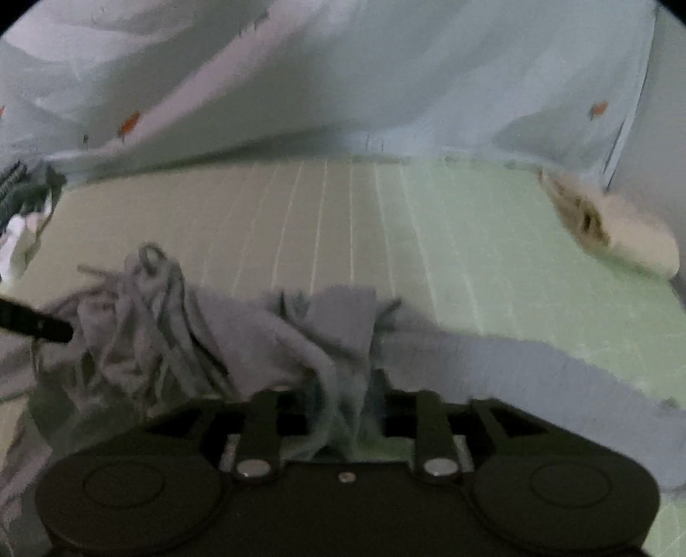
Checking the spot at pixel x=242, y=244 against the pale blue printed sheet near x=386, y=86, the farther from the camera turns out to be the pale blue printed sheet near x=386, y=86.
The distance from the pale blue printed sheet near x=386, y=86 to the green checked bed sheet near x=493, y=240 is 275 mm.
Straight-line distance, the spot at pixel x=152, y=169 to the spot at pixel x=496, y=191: 596 mm.
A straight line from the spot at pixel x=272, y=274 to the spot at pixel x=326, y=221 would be 99 mm long.
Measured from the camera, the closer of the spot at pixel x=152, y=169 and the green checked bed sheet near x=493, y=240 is the green checked bed sheet near x=493, y=240.
